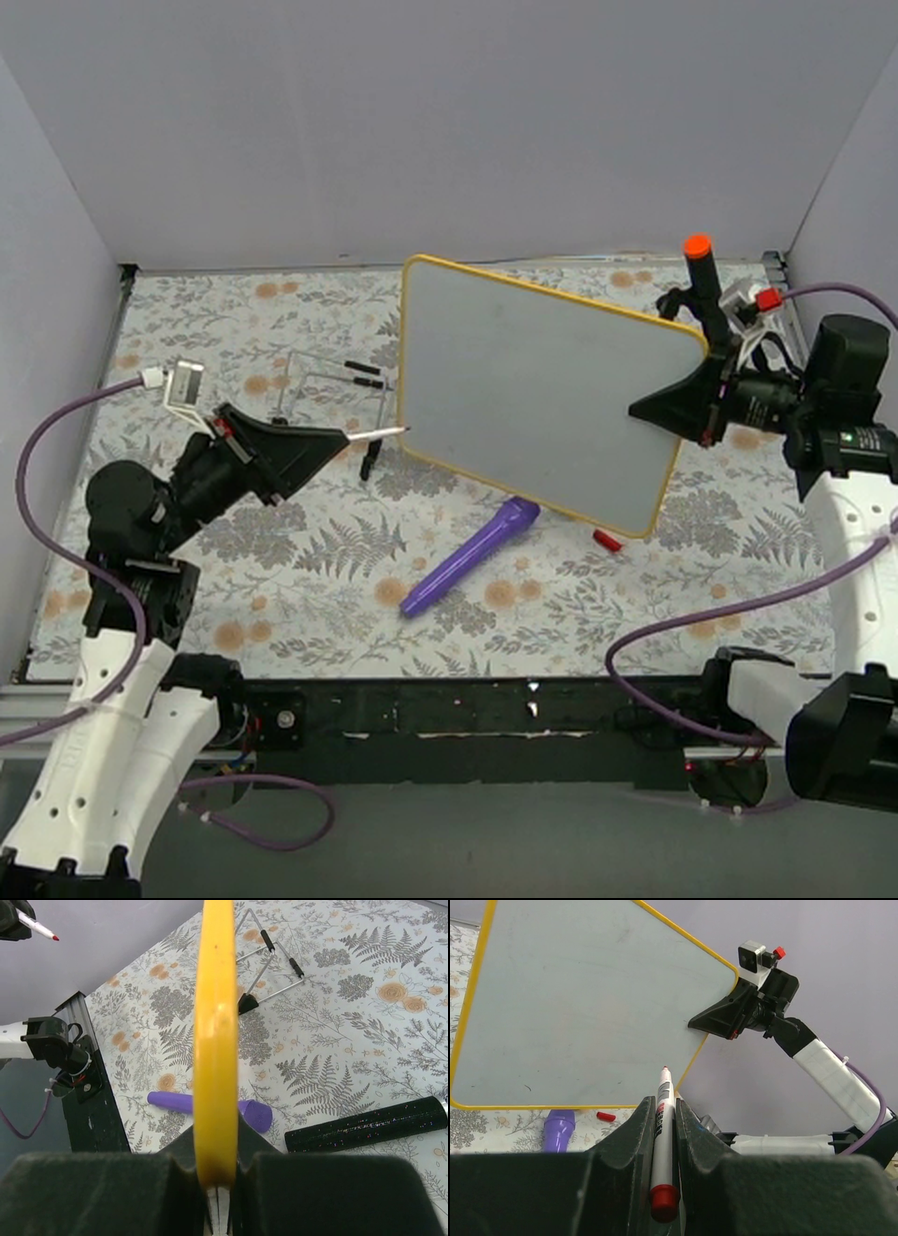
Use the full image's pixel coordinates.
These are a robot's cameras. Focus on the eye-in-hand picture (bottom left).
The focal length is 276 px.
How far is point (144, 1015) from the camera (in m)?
0.665
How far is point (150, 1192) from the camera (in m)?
0.032
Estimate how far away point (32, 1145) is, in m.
0.602
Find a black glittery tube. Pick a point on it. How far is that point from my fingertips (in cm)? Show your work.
Where the fingertips would meet: pixel (221, 1106), depth ≈ 14.9 cm
Black glittery tube: pixel (364, 1127), depth ≈ 33.5 cm
Ahead = object depth − fingertip depth = 33.5 − 14.9 = 18.6 cm
Right of the fingertips ≈ 17.3 cm
Down from the fingertips ≈ 5.1 cm
Distance = √(ahead² + right² + down²) = √(18.6² + 17.3² + 5.1²) = 25.9 cm
